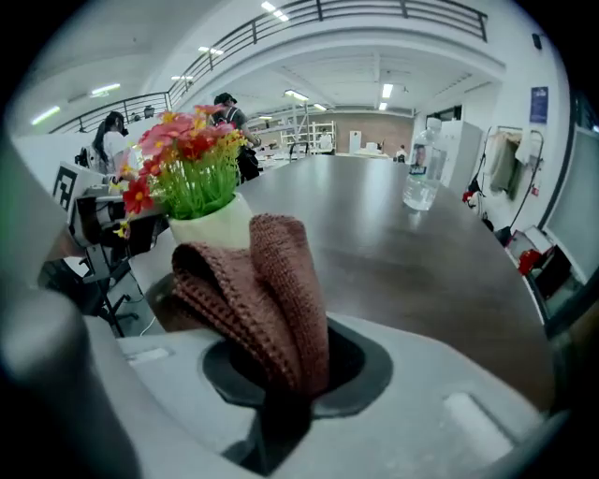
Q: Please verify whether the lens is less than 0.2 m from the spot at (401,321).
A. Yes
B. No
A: A. Yes
